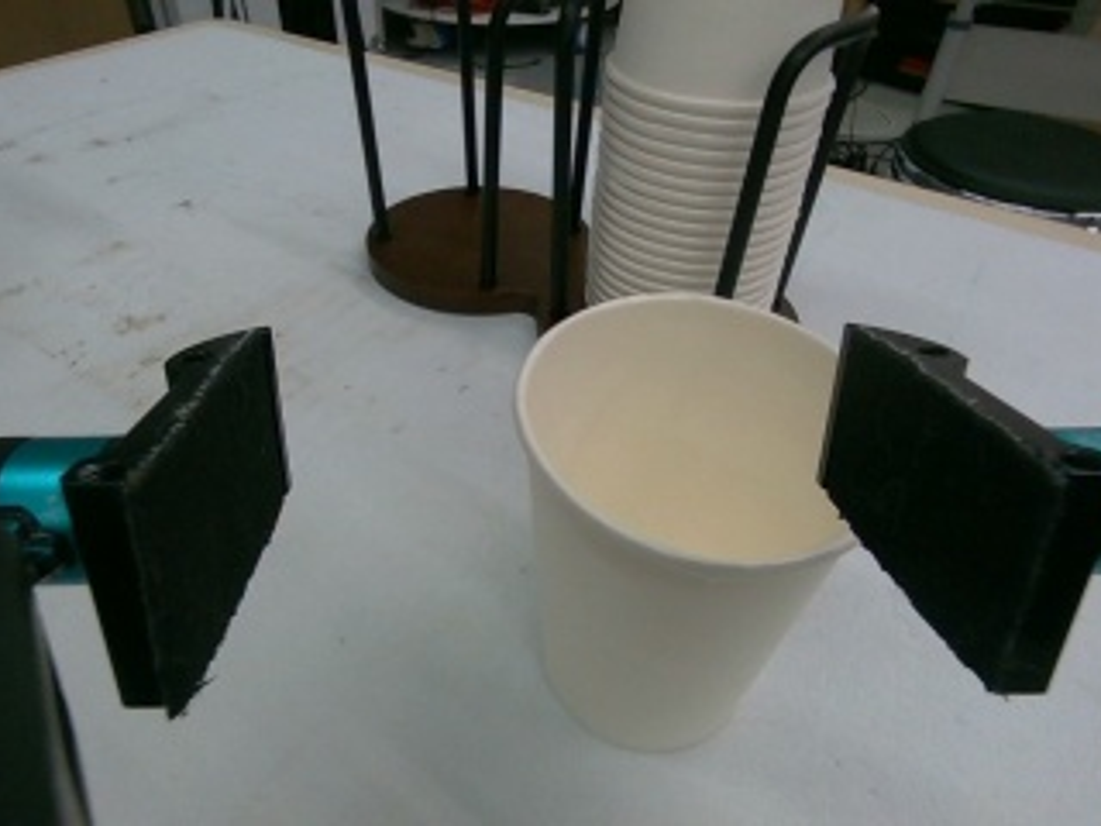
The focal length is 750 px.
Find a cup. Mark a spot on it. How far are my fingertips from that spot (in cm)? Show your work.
Where the fingertips would meet: at (553, 455), depth ≈ 11.2 cm
Cup: at (689, 394), depth ≈ 17.9 cm
Ahead = object depth - fingertip depth = 17.9 - 11.2 = 6.7 cm
Right of the fingertips ≈ 3.8 cm
Down from the fingertips ≈ -1.1 cm
Distance = √(ahead² + right² + down²) = √(6.7² + 3.8² + (-1.1)²) = 7.8 cm
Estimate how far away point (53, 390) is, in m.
0.286
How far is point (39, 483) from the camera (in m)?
0.076
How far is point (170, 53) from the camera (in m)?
0.615
